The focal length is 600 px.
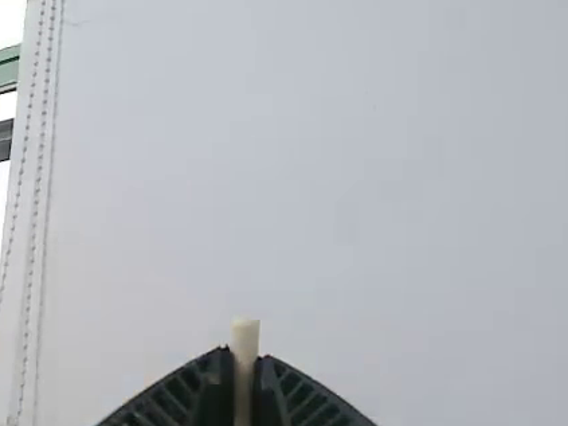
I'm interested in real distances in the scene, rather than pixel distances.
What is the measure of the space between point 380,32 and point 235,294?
24.4 centimetres

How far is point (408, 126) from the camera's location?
46.6 centimetres

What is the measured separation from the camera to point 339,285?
474 millimetres

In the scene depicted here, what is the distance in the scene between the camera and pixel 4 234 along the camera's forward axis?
65.0 cm

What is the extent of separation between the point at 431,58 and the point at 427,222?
12.3 centimetres

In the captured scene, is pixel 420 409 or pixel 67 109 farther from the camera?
pixel 67 109

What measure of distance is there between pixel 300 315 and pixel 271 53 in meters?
0.229

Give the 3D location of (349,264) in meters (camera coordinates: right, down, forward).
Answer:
(0.052, 0.040, 0.473)

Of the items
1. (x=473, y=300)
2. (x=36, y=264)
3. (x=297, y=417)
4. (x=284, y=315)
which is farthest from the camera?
(x=36, y=264)

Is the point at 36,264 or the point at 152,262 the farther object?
the point at 36,264

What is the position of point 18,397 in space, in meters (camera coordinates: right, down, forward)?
(-0.268, 0.185, 0.604)

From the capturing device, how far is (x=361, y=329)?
0.460 metres

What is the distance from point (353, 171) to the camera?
0.483m

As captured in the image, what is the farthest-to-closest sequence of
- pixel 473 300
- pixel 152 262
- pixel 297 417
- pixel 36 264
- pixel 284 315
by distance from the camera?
pixel 36 264, pixel 152 262, pixel 284 315, pixel 473 300, pixel 297 417

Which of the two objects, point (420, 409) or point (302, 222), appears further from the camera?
point (302, 222)

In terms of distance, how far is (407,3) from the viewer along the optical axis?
1.555 ft

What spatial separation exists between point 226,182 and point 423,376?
9.27 inches

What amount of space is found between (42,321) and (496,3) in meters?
0.502

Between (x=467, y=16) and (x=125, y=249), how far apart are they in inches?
14.13

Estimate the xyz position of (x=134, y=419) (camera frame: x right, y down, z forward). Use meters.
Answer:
(-0.024, 0.034, 0.098)

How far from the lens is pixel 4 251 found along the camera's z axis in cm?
64.5

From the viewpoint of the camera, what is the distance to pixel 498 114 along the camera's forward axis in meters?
0.432

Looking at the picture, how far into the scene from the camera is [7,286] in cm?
63.4
